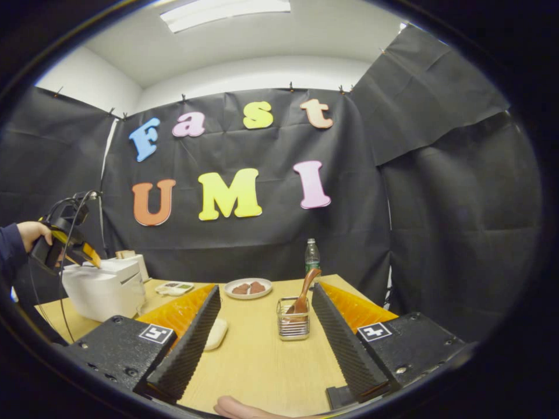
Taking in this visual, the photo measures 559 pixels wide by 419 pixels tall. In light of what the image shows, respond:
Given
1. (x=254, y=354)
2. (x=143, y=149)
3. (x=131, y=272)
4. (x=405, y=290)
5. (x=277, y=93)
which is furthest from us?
(x=277, y=93)

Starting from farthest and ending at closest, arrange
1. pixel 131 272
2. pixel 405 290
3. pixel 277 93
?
1. pixel 277 93
2. pixel 405 290
3. pixel 131 272

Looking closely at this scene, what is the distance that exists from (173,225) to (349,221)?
0.985 m

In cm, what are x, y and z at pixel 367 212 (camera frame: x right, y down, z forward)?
(50.5, 1.8, 99.7)

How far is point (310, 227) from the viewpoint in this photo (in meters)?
0.984

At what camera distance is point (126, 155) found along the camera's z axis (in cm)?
87.4

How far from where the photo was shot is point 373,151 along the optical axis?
1041 mm

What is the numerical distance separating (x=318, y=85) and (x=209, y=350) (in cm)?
185.9

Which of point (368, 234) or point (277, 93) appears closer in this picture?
point (368, 234)

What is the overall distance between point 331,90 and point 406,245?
4.450 ft

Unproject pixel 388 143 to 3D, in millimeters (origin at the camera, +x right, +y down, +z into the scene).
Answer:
(636, -431, 893)

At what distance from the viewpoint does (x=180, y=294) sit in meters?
0.612

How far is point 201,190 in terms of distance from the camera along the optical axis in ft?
3.293

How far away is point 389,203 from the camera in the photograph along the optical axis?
97.3 cm

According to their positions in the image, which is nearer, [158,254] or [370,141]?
[158,254]

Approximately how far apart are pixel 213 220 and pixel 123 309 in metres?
0.724

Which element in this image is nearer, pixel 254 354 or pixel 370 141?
pixel 254 354

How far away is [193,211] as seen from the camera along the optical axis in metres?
0.974

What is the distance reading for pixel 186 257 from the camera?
92.6 cm

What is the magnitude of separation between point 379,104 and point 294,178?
31.22 inches

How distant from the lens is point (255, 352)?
0.307 m

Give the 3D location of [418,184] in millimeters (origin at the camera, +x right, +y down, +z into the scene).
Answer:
(689, -143, 727)

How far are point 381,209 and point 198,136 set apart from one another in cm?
122.8
